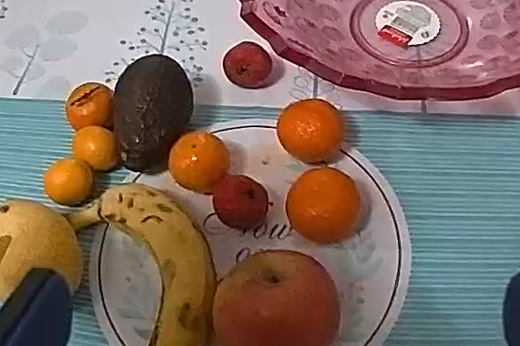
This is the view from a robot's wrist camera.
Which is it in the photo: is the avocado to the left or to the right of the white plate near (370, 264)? left
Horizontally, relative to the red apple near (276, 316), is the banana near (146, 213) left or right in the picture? left
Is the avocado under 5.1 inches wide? yes
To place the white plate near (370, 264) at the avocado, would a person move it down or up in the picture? up
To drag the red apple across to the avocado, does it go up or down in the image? up
